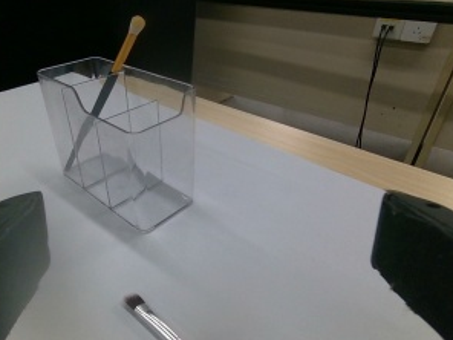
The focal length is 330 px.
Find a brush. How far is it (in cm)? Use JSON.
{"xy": [161, 328], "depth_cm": 19.0}
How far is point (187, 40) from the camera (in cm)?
131.7
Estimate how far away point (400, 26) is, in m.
1.092
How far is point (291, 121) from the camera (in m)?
1.523
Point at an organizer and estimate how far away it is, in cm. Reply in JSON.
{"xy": [118, 143], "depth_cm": 22.0}
